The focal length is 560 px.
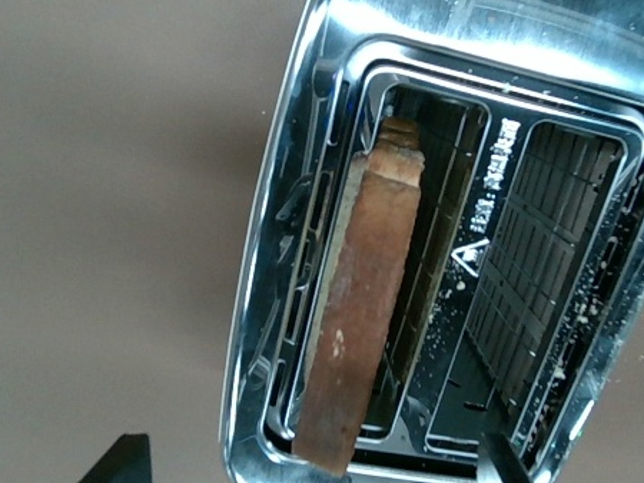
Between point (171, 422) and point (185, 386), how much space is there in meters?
0.04

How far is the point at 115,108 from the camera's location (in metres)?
0.35

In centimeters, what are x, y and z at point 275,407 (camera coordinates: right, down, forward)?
(-1.8, 6.5, 21.9)

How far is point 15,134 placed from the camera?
35.8 cm

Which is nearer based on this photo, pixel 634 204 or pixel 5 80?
pixel 634 204

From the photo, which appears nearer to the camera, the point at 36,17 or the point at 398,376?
the point at 398,376

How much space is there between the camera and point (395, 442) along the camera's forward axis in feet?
0.74

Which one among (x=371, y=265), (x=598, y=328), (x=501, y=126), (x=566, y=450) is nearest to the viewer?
(x=371, y=265)

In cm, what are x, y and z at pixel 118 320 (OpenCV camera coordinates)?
(-14.5, 5.6, 40.3)

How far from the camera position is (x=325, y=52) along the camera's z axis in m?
0.17

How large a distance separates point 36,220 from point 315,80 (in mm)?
275

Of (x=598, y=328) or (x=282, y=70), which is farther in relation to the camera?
(x=282, y=70)

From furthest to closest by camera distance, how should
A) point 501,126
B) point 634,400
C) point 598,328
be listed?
point 634,400 > point 598,328 > point 501,126

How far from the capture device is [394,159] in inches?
7.10

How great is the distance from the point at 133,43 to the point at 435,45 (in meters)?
0.23

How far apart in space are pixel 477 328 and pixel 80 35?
288 millimetres

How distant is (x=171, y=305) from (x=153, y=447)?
12.5 cm

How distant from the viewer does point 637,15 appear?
0.17 meters

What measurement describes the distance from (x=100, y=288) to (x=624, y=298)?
32.9 centimetres

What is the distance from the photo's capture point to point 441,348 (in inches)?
8.40

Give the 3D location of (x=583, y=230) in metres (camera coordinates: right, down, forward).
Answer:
(0.099, -0.004, 0.205)

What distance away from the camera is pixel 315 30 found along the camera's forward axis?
0.571 ft

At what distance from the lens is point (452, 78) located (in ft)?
0.58
